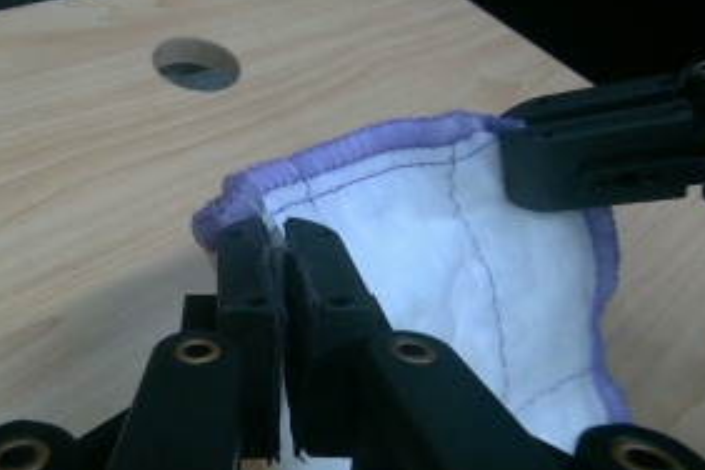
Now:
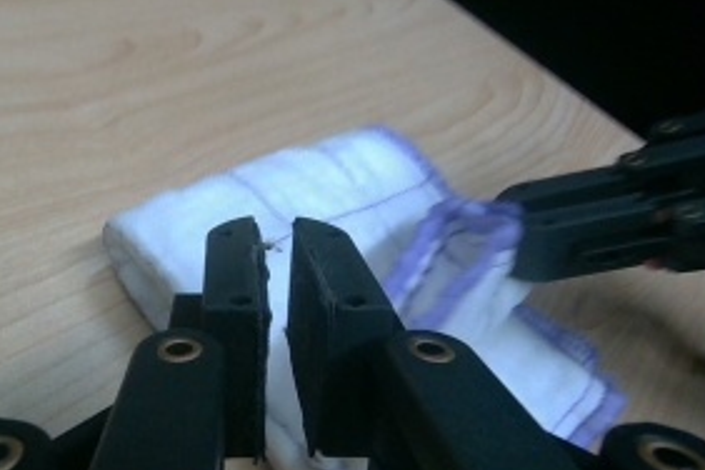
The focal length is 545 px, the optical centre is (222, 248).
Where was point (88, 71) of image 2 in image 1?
hidden
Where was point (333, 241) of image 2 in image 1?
on the gripper
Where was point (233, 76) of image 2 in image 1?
hidden
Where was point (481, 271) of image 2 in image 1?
moved
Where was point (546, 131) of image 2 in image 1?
out of view
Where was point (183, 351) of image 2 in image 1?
on the gripper
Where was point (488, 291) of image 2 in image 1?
moved
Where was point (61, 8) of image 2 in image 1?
hidden
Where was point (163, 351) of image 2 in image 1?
on the gripper
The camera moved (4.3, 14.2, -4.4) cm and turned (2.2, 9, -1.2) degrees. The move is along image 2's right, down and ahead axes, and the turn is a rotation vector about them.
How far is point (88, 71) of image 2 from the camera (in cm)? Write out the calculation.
In image 1: hidden, so can't triangulate
Estimated depth ≈ 23.1 cm
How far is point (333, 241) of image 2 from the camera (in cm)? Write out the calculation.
In image 1: it moves with the camera, so can't triangulate
Estimated depth ≈ 9.3 cm
